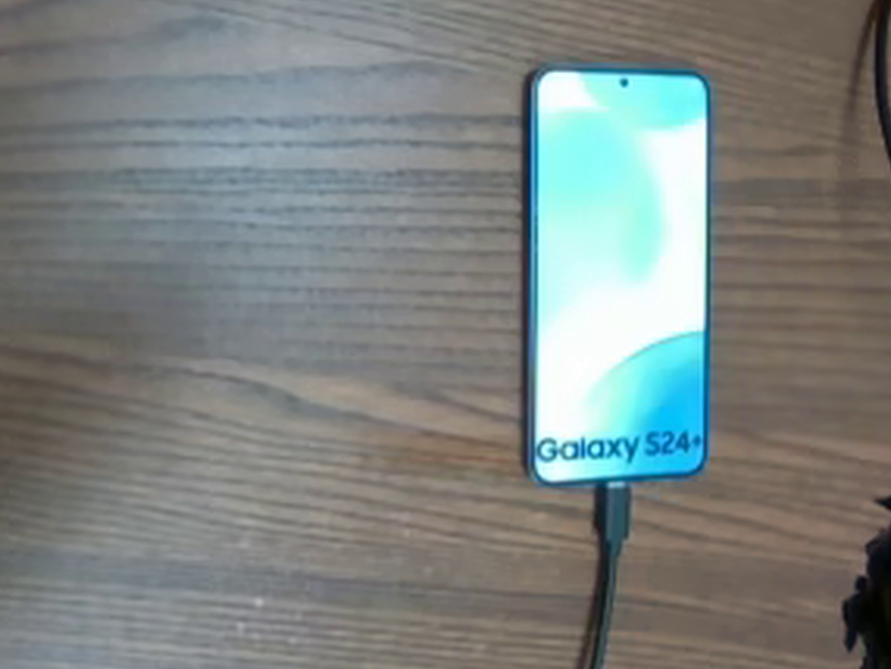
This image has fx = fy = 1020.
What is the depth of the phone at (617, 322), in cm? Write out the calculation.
True size ~ 15.7 cm
Edges: (617, 70), (617, 479)
Size in pixels = 479 - 70 = 409 px
Depth = focal length * true size / size in pixels = 1020 * 15.7 / 409 = 39.2 cm
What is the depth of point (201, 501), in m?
0.36
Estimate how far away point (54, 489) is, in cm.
34.9
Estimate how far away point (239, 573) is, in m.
0.36
